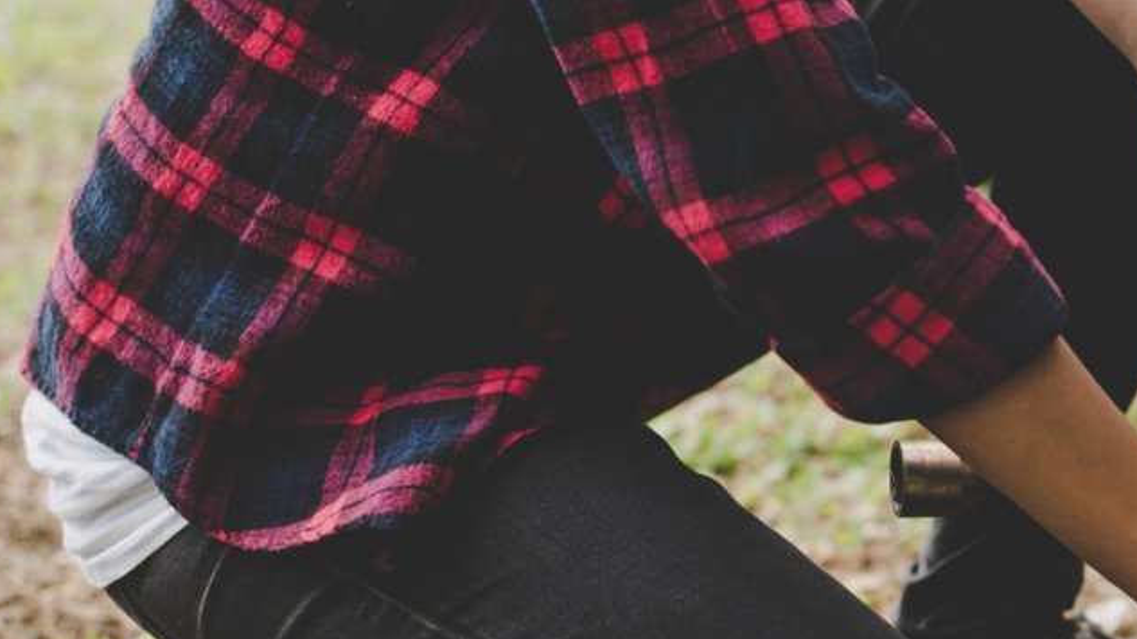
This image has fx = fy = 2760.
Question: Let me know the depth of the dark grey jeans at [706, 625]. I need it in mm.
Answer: 1120 mm

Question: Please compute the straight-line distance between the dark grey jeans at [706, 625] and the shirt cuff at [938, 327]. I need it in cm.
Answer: 17.5 cm

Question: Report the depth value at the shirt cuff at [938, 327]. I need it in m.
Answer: 1.031 m

